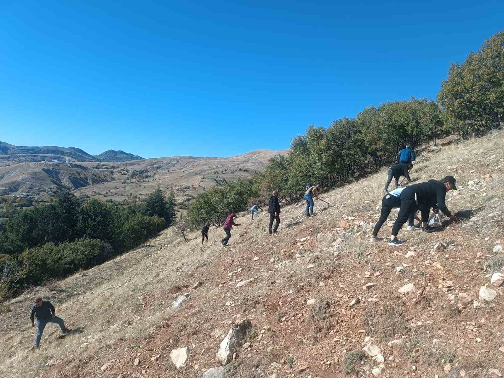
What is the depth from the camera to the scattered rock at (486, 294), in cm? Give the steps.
Opposite edges: (478, 294), (497, 294)
Real size across the view ≈ 28.4 cm
Size in pixels = 497 − 478 = 19 px
Focal length ≈ 260 px
Depth = focal length × real size ÷ size in pixels = 260 × 28.4 ÷ 19 = 388.6 cm
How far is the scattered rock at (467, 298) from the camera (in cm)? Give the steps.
Opposite edges: (457, 299), (477, 296)
Real size across the view ≈ 30.1 cm
Size in pixels = √((477 − 457)² + (299 − 296)²) = 20 px
Depth = focal length × real size ÷ size in pixels = 260 × 30.1 ÷ 20 = 391.3 cm
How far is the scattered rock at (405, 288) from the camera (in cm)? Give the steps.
Opposite edges: (398, 291), (414, 285)
Real size across the view ≈ 30.7 cm
Size in pixels = √((414 − 398)² + (291 − 285)²) = 17 px
Depth = focal length × real size ÷ size in pixels = 260 × 30.7 ÷ 17 = 469.5 cm
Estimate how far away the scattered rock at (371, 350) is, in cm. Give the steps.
Opposite edges: (362, 350), (381, 350)
Real size across the view ≈ 27.1 cm
Size in pixels = 381 − 362 = 19 px
Depth = focal length × real size ÷ size in pixels = 260 × 27.1 ÷ 19 = 370.8 cm
